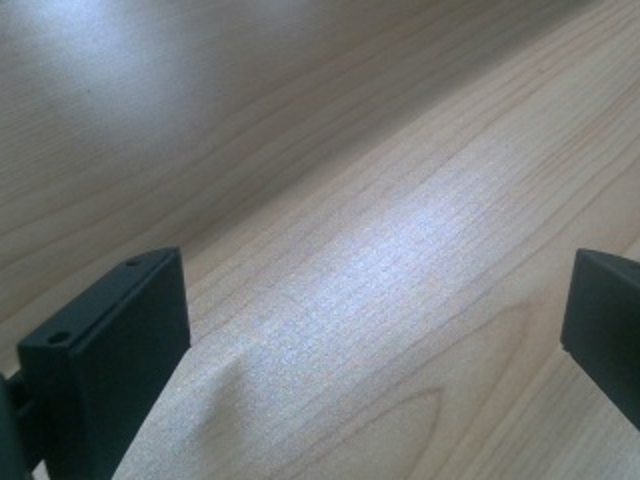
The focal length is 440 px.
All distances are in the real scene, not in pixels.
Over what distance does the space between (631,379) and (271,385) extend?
0.272 ft

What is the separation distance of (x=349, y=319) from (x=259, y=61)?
0.13m

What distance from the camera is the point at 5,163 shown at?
163 mm

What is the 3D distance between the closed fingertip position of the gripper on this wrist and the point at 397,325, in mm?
24

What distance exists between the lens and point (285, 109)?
17.7 centimetres

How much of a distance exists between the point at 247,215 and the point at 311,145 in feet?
0.13

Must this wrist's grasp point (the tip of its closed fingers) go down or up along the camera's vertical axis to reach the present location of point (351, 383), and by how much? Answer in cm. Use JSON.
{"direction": "down", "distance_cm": 3.1}

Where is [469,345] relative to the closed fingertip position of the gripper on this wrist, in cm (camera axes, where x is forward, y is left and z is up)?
(1.0, -2.9, -2.3)

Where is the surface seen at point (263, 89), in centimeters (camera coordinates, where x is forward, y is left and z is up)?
(18.4, 2.4, 6.4)

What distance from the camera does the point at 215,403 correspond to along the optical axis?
0.380 feet

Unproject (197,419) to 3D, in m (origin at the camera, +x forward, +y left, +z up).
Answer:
(0.114, 0.032, -0.047)

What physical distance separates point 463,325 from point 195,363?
0.08 metres

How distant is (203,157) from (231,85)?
0.04 metres

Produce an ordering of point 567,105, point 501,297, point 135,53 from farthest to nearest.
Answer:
point 135,53 > point 567,105 > point 501,297

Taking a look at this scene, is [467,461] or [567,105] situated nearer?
[467,461]

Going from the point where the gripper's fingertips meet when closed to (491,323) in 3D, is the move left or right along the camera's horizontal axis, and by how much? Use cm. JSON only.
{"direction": "right", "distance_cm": 3.6}

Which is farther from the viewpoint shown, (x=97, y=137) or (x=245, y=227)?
(x=97, y=137)

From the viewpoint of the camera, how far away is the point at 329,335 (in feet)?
0.41

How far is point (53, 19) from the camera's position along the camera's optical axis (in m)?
0.21

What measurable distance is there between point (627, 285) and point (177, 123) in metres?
0.16

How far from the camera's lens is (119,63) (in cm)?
19.5

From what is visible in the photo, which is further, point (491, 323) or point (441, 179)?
point (441, 179)

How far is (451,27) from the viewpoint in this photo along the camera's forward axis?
20.9cm

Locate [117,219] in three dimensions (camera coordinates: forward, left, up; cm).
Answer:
(14.9, 6.8, 0.7)

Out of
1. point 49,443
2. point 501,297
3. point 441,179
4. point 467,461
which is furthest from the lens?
point 441,179

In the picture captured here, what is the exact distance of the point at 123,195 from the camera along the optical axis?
155 mm

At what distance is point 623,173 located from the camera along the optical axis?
0.514 ft
